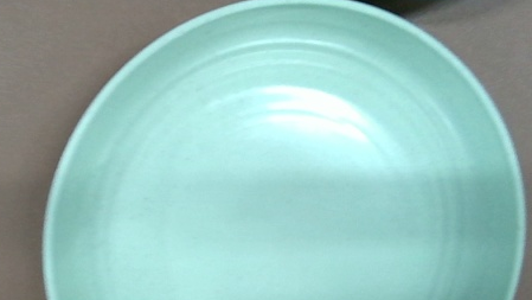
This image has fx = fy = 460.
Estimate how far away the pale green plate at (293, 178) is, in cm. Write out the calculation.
Physical size ≈ 19.2 cm
Edge pixels: (59, 163), (523, 240)
Size in pixels = √((523 - 59)² + (240 - 163)²) = 470 px
Distance from the camera = focal length · physical size / size in pixels = 460 · 19.2 / 470 = 18.8 cm
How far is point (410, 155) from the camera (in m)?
0.20
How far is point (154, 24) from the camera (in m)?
0.19
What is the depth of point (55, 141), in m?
0.19
